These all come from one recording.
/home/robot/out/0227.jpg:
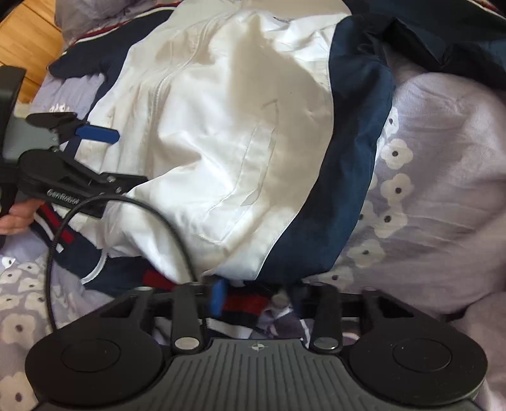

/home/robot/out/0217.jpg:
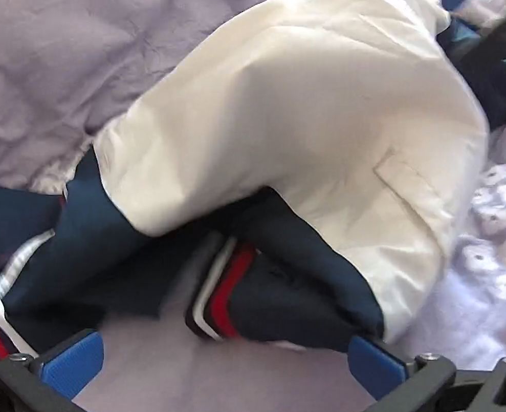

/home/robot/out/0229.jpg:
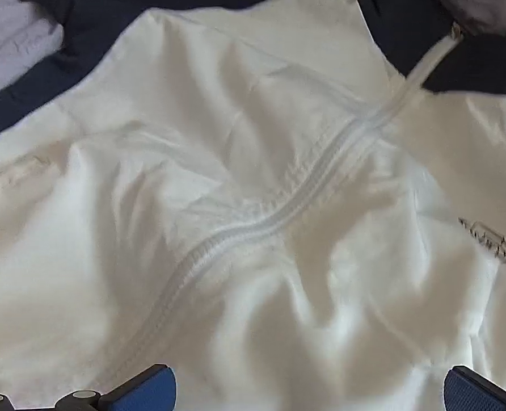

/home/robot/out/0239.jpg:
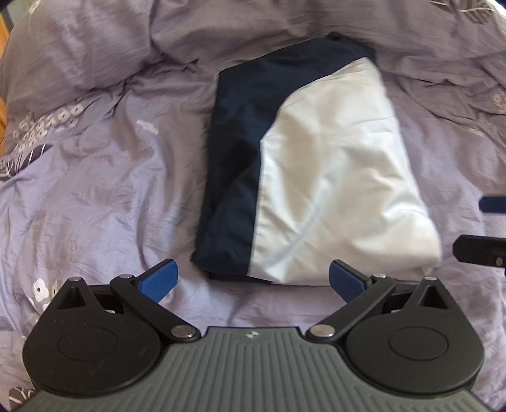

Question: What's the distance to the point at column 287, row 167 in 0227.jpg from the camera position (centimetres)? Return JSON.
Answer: {"answer_cm": 18.2}

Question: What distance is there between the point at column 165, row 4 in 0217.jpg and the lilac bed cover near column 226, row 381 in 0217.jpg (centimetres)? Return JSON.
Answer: {"answer_cm": 39.2}

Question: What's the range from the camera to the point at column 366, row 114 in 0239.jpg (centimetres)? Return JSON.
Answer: {"answer_cm": 20.4}

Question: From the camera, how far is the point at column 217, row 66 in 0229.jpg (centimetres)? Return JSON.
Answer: {"answer_cm": 33.3}

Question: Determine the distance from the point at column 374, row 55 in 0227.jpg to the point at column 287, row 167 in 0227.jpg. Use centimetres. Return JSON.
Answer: {"answer_cm": 15.1}

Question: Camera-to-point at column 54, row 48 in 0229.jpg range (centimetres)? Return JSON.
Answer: {"answer_cm": 36.0}

